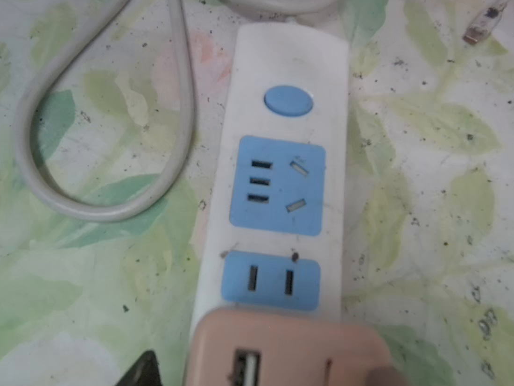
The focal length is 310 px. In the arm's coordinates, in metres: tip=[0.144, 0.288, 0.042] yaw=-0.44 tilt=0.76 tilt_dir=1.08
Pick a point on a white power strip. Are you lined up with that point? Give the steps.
White power strip: pixel (287, 144)
Spot straight below the gripper: (257, 367)
Error right in the picture ≈ 0.013 m
Error up in the picture ≈ 0.073 m
Picture right, in the arm's axes = (cos(yaw), sin(yaw)) = (cos(-0.44), sin(-0.44)) = (0.905, -0.426)
Picture up, in the arm's axes = (-sin(yaw), cos(yaw)) = (0.426, 0.905)
Move = error right * picture right + error up * picture up = 0.013 * (0.905, -0.426) + 0.073 * (0.426, 0.905) = (0.043, 0.061) m
Target = tip + move = (0.144, 0.288) + (0.043, 0.061) = (0.187, 0.349) m
Length of the move = sqrt(0.043^2 + 0.061^2) = 0.075 m
Lined up (within 0.02 m)? 0.075 >= 0.02, so no
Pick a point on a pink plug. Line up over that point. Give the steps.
Pink plug: pixel (282, 381)
Spot straight below the gripper: (257, 367)
Error right in the picture ≈ 0.006 m
Error up in the picture ≈ 0.001 m
Picture right, in the arm's axes = (cos(yaw), sin(yaw)) = (cos(-0.44), sin(-0.44)) = (0.905, -0.426)
Picture up, in the arm's axes = (-sin(yaw), cos(yaw)) = (0.426, 0.905)
Move = error right * picture right + error up * picture up = 0.006 * (0.905, -0.426) + 0.001 * (0.426, 0.905) = (0.006, -0.002) m
Target = tip + move = (0.144, 0.288) + (0.006, -0.002) = (0.150, 0.286) m
Length of the move = sqrt(0.006^2 + (-0.002)^2) = 0.006 m
Lined up already (within 0.02 m)? 0.006 < 0.02, so yes
